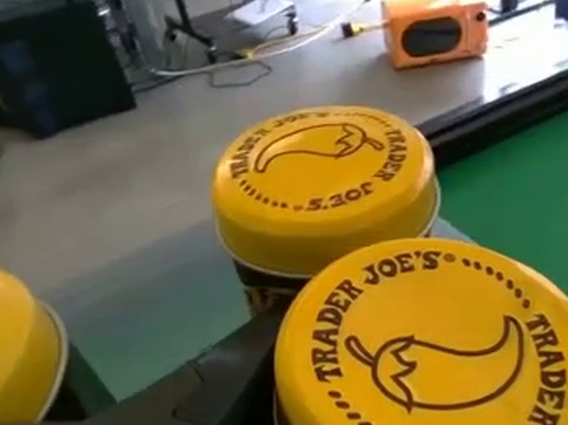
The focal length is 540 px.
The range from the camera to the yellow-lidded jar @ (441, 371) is 6.9 centimeters.
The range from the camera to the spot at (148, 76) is 270.3 centimeters.
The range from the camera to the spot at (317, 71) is 250.8 centimeters.
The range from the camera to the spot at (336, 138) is 11.7 centimeters.
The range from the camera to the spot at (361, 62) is 251.0 centimeters.
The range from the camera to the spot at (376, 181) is 10.3 centimeters.
